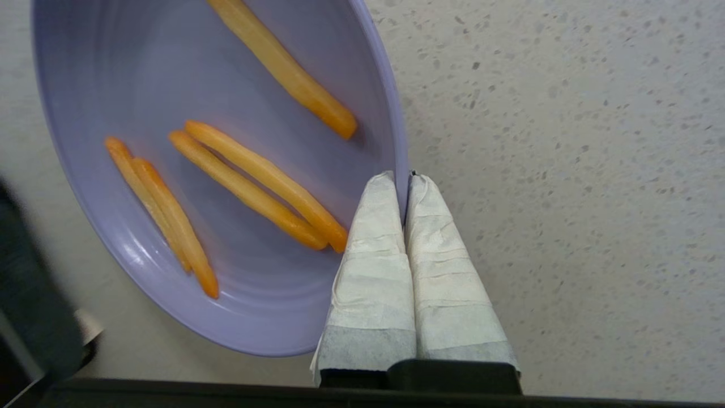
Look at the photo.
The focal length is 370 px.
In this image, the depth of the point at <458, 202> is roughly 19.2 cm.
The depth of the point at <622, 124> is 16.6 cm.
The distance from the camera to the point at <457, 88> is 17.1 cm.
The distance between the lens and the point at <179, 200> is 20.9 cm.
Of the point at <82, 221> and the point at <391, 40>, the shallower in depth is the point at <391, 40>.
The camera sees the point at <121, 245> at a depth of 20.9 cm.
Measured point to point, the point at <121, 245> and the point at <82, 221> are 6.3 cm apart.
